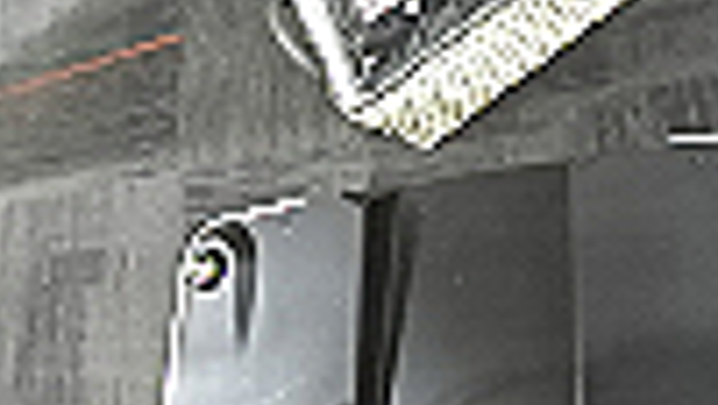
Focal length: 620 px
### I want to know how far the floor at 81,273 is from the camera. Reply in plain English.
Estimated at 1235mm.

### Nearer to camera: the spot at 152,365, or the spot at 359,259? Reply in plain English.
The spot at 359,259, I think.

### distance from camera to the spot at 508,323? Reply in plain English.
The spot at 508,323 sits about 492mm away.

